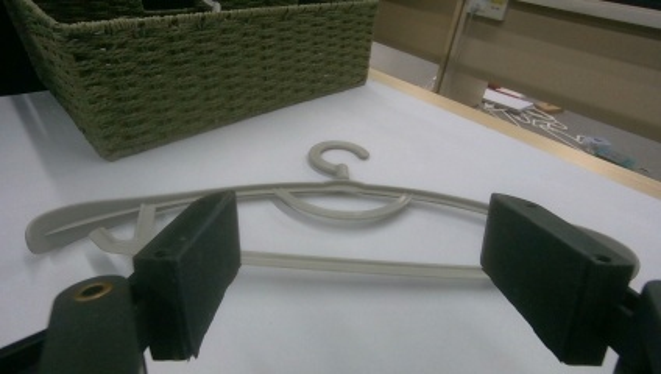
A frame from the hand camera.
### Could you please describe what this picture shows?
A grey plastic clothes hanger lies on a white surface between two dark gripper fingers, with a green woven basket behind it.

### Quick one: depth of the spot at (x=83, y=287) (cm)?
about 6.4 cm

### Can you tell me which is farther away, the spot at (x=454, y=346) or the spot at (x=296, y=145)?
the spot at (x=296, y=145)

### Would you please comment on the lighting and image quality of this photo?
The lighting is rather dim and the image is slightly soft and grainy.

### The spot at (x=166, y=251) or the basket near (x=203, y=70), which one's closer?
the spot at (x=166, y=251)

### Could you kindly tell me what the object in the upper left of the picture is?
It is a green woven basket.

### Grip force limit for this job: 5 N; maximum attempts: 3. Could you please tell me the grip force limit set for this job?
The grip force limit is 5 N.

### Find the distance between the spot at (x=596, y=30) and the camera. Measure in cm.
about 101.6 cm

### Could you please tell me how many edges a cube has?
Twelve edges

